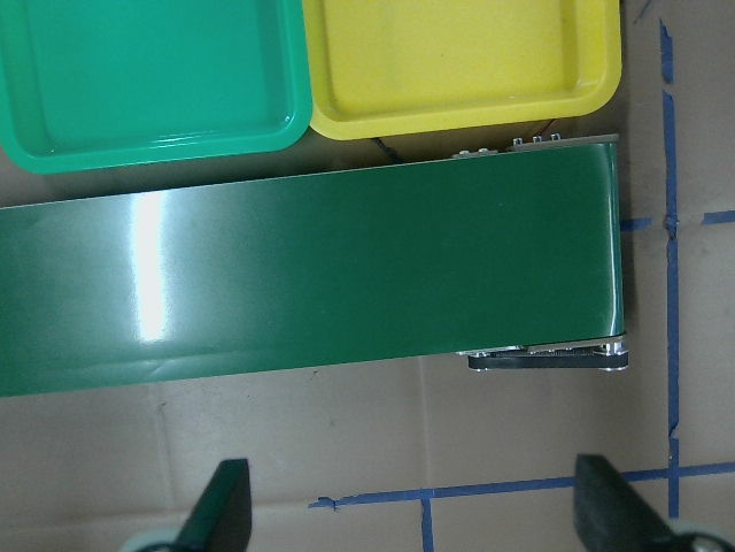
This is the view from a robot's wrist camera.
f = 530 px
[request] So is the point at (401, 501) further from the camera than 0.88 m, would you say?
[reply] no
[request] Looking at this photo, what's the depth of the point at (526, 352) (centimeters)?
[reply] Roughly 42.9 cm.
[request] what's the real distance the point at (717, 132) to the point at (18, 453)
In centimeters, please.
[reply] About 71.3 cm, straight-line.
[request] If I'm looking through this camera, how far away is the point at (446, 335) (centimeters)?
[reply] I'd estimate 41.8 cm.
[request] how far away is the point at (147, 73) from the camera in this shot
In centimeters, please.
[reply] 45.6 cm or so.
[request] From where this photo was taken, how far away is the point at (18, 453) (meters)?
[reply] 0.508 m.
